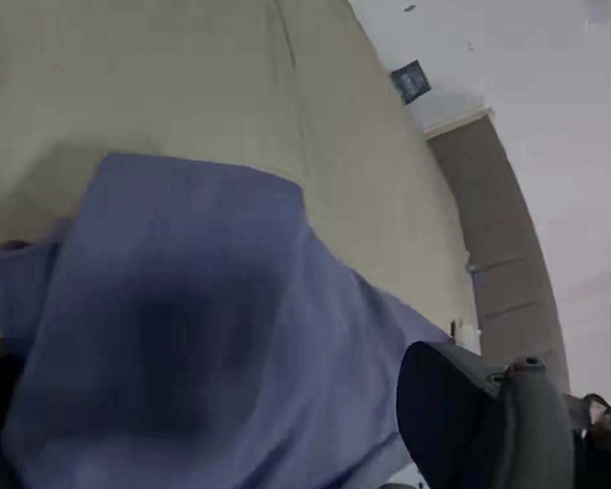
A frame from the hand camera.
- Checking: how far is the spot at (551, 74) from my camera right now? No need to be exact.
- About 131 centimetres.
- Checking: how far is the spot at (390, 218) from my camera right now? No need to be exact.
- About 51 centimetres.
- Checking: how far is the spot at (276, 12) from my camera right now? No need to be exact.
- About 34 centimetres.
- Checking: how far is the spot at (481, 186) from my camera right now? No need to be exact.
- About 132 centimetres.
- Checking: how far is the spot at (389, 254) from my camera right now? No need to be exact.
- About 46 centimetres.
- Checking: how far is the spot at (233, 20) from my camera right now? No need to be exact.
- About 25 centimetres.
